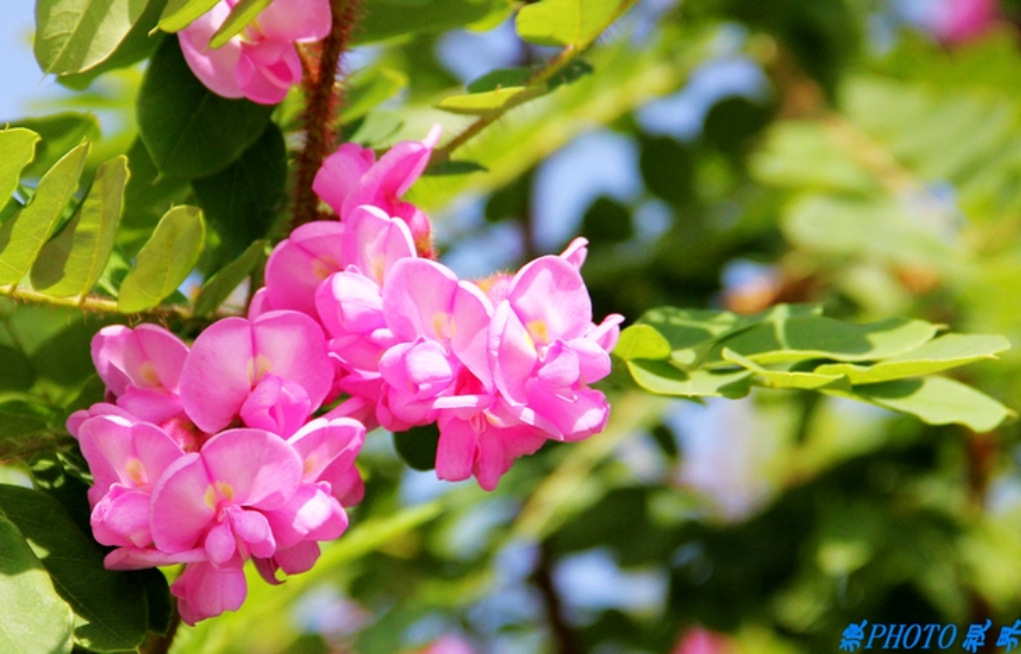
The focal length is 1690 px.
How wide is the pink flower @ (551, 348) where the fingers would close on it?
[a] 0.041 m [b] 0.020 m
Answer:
b
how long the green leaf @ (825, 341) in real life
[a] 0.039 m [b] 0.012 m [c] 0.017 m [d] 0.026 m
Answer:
a
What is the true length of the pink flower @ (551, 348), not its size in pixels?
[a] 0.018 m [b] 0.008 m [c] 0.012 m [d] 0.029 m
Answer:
d
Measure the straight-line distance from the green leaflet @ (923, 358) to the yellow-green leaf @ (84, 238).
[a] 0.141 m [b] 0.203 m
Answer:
a
